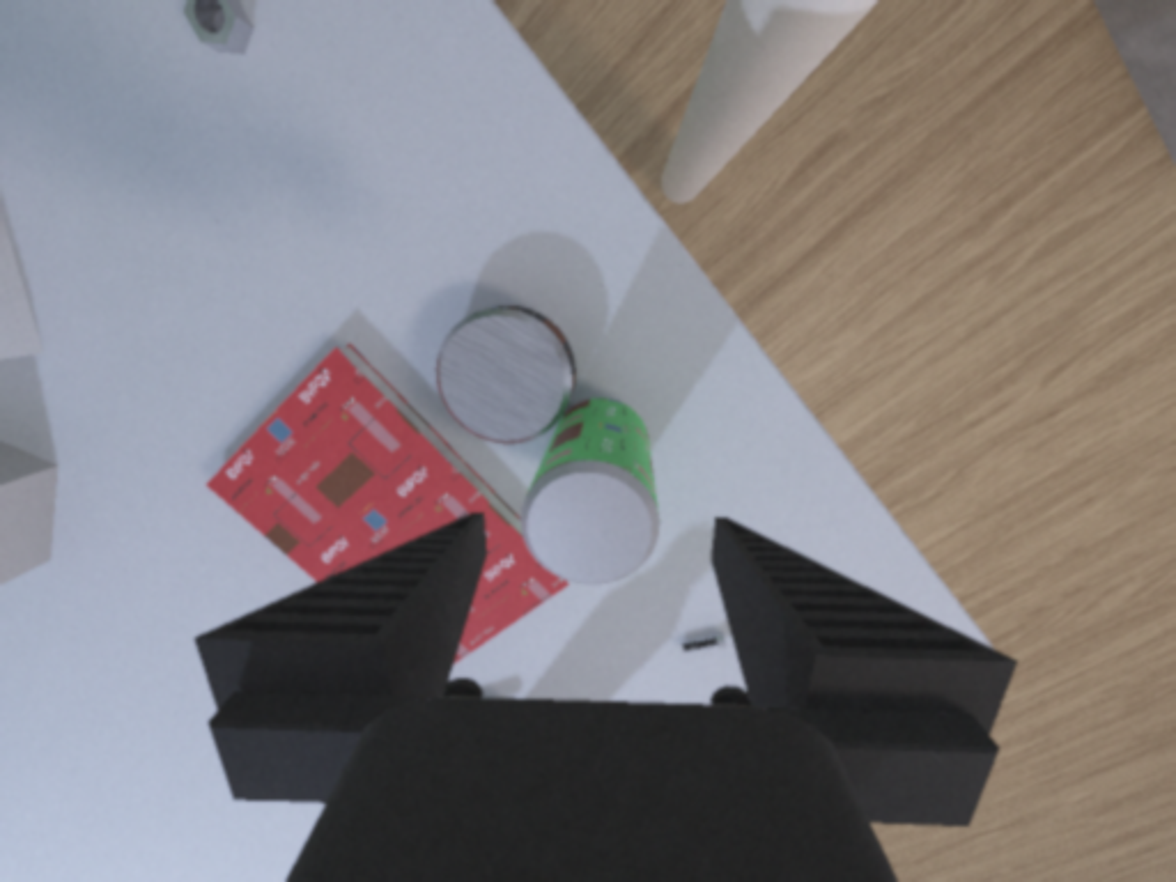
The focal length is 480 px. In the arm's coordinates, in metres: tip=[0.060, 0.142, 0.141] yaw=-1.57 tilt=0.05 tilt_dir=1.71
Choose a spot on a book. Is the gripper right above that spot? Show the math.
Book: at (373, 490)
Spot straight below the gripper: (615, 373)
Error right in the image ≈ -0.171 m
Error up in the image ≈ -0.084 m
Image right, in the arm's axes = (cos(yaw), sin(yaw)) = (cos(-1.57), sin(-1.57)) = (0.001, -1.000)
Image up, in the arm's axes = (-sin(yaw), cos(yaw)) = (1.000, 0.001)
Move = error right · image right + error up · image up = -0.171 · (0.001, -1.000) + (-0.084) · (1.000, 0.001) = (-0.084, 0.171) m
Goal = tip + move = (0.060, 0.142) + (-0.084, 0.171) = (-0.024, 0.313) m
Length of the move = √((-0.084)² + 0.171²) = 0.191 m
Lined up (within 0.02 m)? 0.191 ≥ 0.02, so no
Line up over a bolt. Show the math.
Bolt: at (706, 644)
Spot straight below the gripper: (615, 373)
Error right in the image ≈ 0.076 m
Error up in the image ≈ -0.212 m
Image right, in the arm's axes = (cos(yaw), sin(yaw)) = (cos(-1.57), sin(-1.57)) = (0.001, -1.000)
Image up, in the arm's axes = (-sin(yaw), cos(yaw)) = (1.000, 0.001)
Move = error right · image right + error up · image up = 0.076 · (0.001, -1.000) + (-0.212) · (1.000, 0.001) = (-0.212, -0.076) m
Goal = tip + move = (0.060, 0.142) + (-0.212, -0.076) = (-0.152, 0.066) m
Length of the move = √((-0.212)² + (-0.076)²) = 0.225 m
Lined up before the move (within 0.02 m)? 0.225 ≥ 0.02, so no
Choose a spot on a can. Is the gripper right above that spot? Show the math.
Can: at (593, 497)
Spot straight below the gripper: (615, 373)
Error right in the image ≈ -0.006 m
Error up in the image ≈ -0.031 m
Image right, in the arm's axes = (cos(yaw), sin(yaw)) = (cos(-1.57), sin(-1.57)) = (0.001, -1.000)
Image up, in the arm's axes = (-sin(yaw), cos(yaw)) = (1.000, 0.001)
Move = error right · image right + error up · image up = -0.006 · (0.001, -1.000) + (-0.031) · (1.000, 0.001) = (-0.031, 0.006) m
Goal = tip + move = (0.060, 0.142) + (-0.031, 0.006) = (0.029, 0.148) m
Length of the move = √((-0.031)² + 0.006²) = 0.032 m
Lined up (within 0.02 m)? 0.032 ≥ 0.02, so no
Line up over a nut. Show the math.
Nut: at (233, 26)
Spot straight below the gripper: (615, 373)
Error right in the image ≈ -0.210 m
Error up in the image ≈ 0.189 m
Image right, in the arm's axes = (cos(yaw), sin(yaw)) = (cos(-1.57), sin(-1.57)) = (0.001, -1.000)
Image up, in the arm's axes = (-sin(yaw), cos(yaw)) = (1.000, 0.001)
Move = error right · image right + error up · image up = -0.210 · (0.001, -1.000) + 0.189 · (1.000, 0.001) = (0.189, 0.210) m
Goal = tip + move = (0.060, 0.142) + (0.189, 0.210) = (0.249, 0.352) m
Length of the move = √(0.189² + 0.210²) = 0.283 m
Lined up before the move (within 0.02 m)? 0.283 ≥ 0.02, so no
